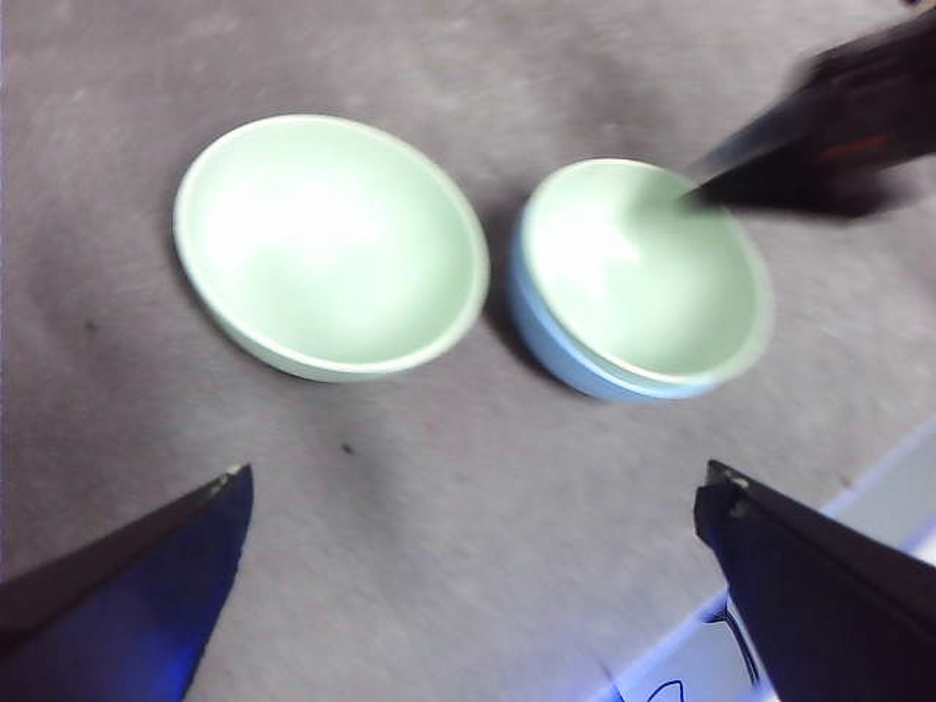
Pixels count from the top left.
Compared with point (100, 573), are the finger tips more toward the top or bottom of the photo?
top
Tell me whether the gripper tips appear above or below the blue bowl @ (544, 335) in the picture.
below
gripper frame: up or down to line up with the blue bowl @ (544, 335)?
down
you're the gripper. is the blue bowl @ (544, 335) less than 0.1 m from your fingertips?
no
